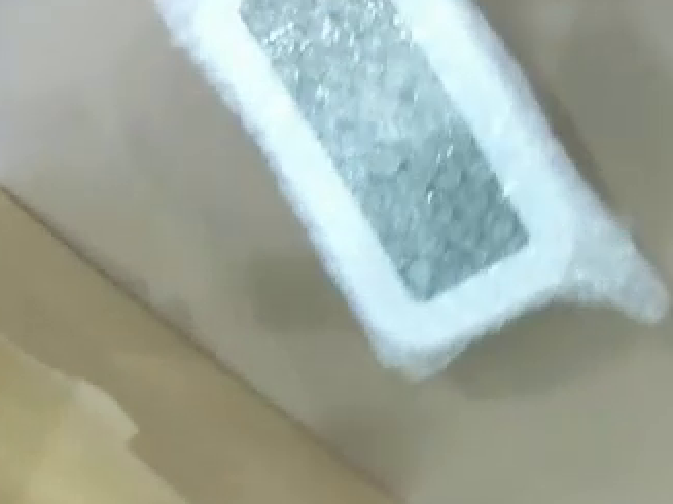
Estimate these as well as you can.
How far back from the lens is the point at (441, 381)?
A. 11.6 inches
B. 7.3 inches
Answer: A
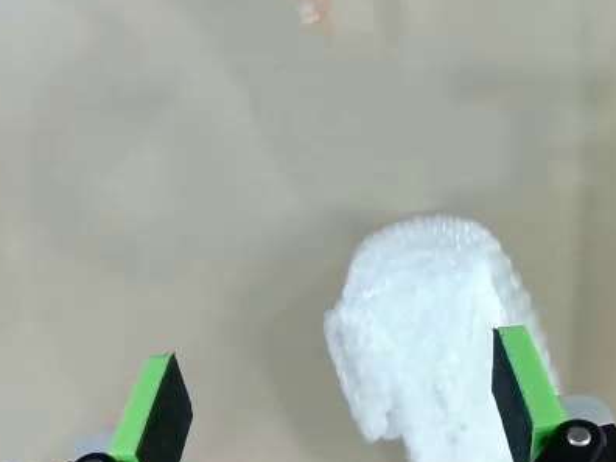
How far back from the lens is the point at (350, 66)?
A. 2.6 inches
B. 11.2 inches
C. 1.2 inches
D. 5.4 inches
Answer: B
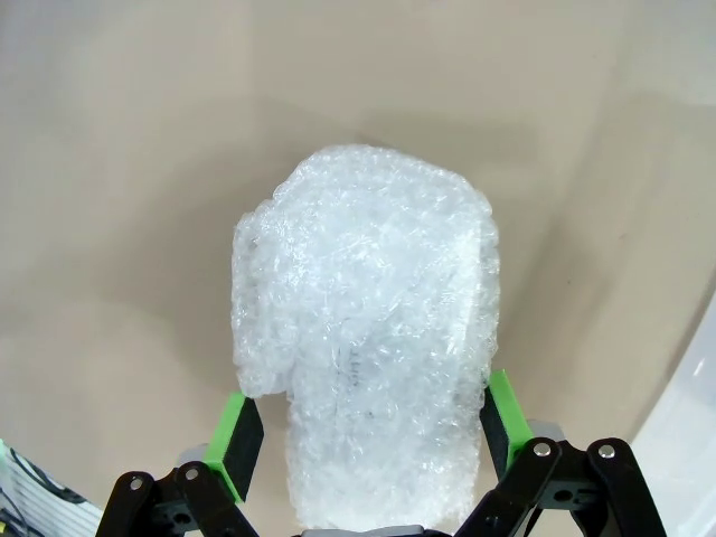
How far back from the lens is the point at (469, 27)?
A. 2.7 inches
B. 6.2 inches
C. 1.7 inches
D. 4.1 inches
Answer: B
